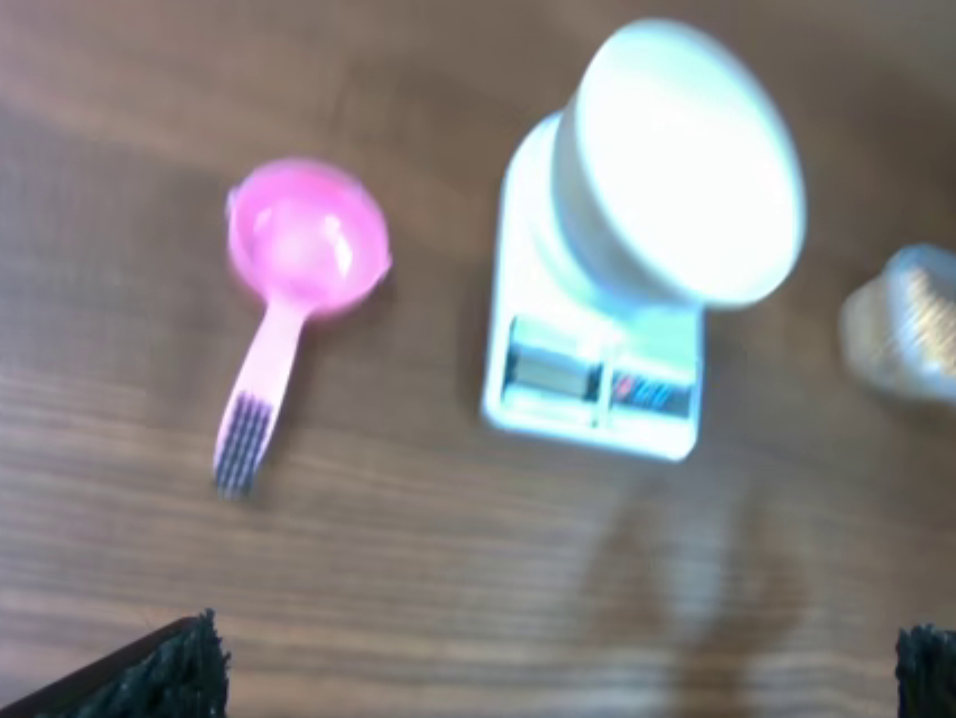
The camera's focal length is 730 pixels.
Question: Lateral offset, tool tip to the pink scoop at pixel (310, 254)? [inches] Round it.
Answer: Left 5 inches.

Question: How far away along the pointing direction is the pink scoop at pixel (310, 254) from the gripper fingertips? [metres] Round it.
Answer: 0.30 metres.

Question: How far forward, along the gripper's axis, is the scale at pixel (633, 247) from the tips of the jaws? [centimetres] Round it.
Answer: 30 centimetres.

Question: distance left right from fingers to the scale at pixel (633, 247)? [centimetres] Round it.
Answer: Right 3 centimetres.

